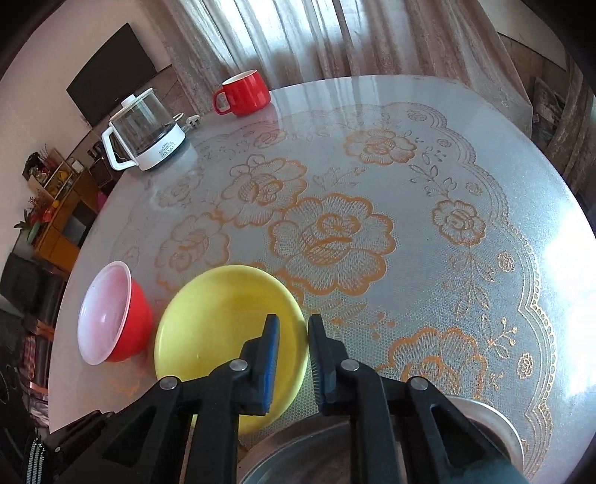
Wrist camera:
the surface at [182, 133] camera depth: 41.7 cm.
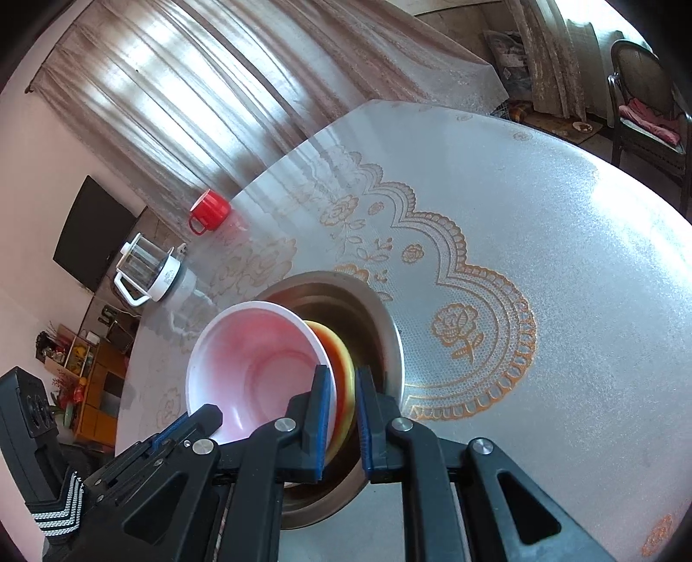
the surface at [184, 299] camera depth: 49.3 cm.
